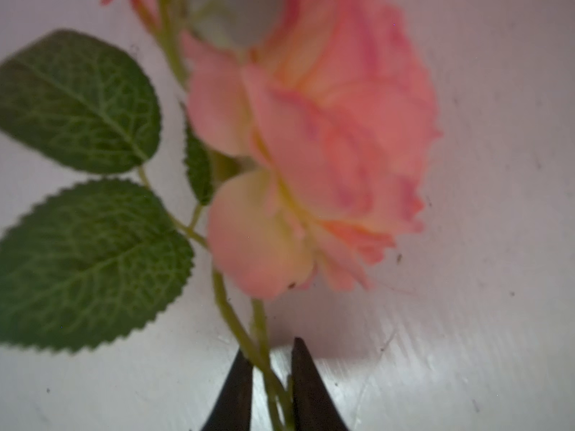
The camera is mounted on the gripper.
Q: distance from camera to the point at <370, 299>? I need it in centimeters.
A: 9.7cm
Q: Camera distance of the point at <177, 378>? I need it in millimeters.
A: 109mm
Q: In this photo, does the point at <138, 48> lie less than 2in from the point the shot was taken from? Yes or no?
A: no
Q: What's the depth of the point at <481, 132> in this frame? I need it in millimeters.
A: 87mm
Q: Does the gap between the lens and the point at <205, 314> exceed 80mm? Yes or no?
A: yes
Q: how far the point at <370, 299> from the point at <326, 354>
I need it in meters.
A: 0.029m
